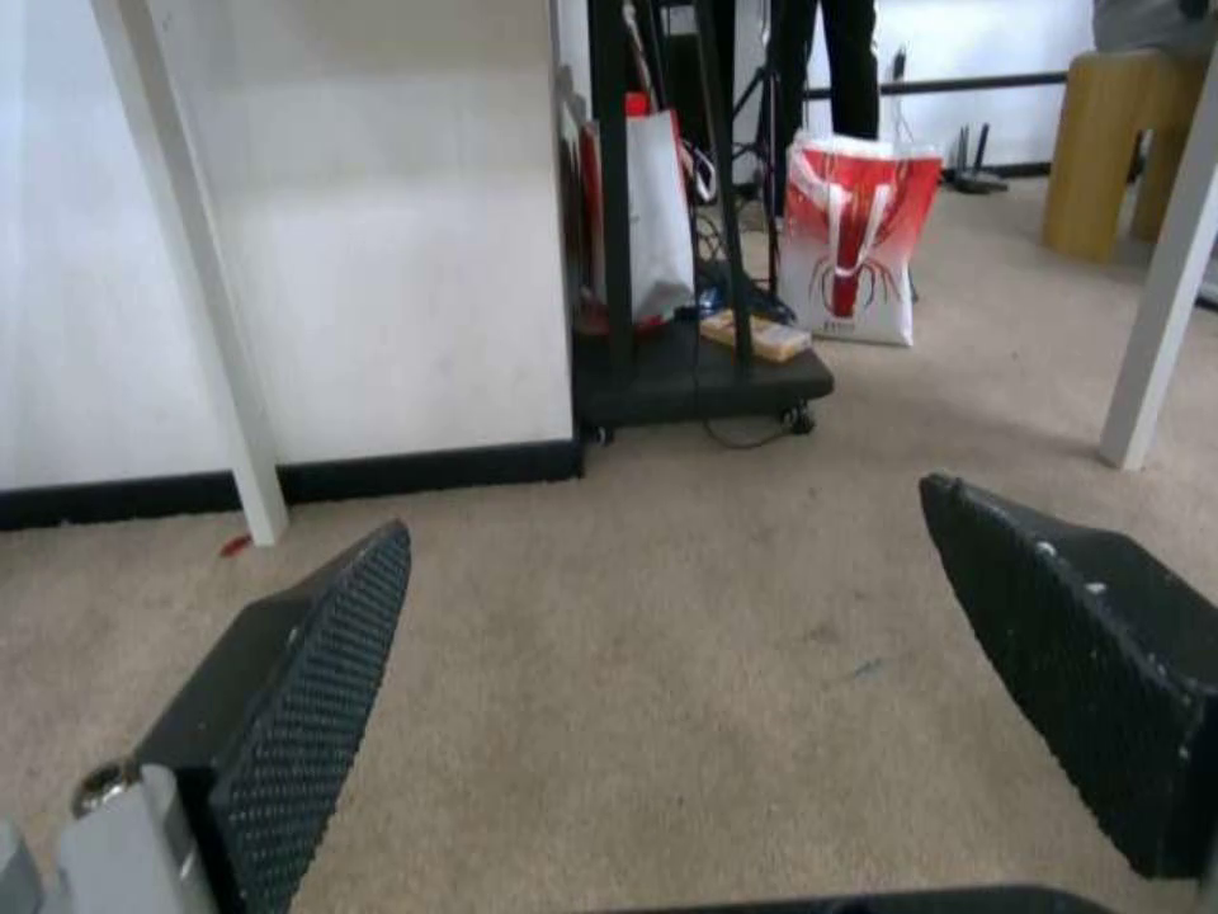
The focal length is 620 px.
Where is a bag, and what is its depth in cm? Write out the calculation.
Location: (860, 194)
Endpoints: (784, 230), (914, 247)
Size in the image = √((914 − 784)² + (247 − 230)²) = 131 px
Physical size ≈ 25.1 cm
Depth = focal length × physical size ÷ size in the image = 620 × 25.1 ÷ 131 = 118.8 cm
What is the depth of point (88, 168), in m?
0.75
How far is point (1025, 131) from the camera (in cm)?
278.3
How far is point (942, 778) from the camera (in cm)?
52.0
